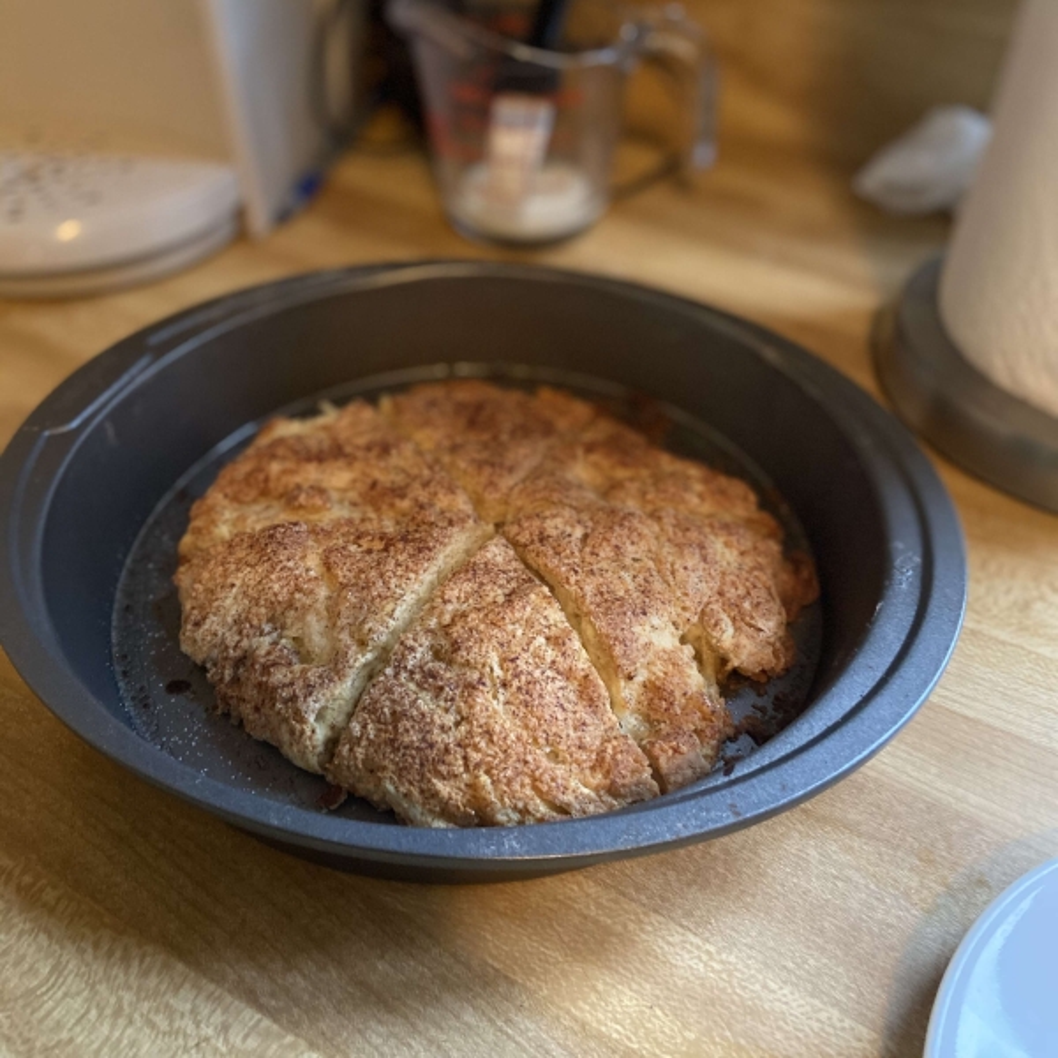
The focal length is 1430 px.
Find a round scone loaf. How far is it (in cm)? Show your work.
Pixel: (484, 603)
Endpoints: (177, 577), (785, 630)
Apparent size = sqrt((785 - 177)**2 + (630 - 577)**2) = 610 px
True size ~ 17.5 cm
Distance = focal length * true size / apparent size = 1430 * 17.5 / 610 = 41.0 cm
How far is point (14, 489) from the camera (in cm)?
40.9
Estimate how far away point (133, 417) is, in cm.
45.4
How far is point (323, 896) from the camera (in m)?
0.36
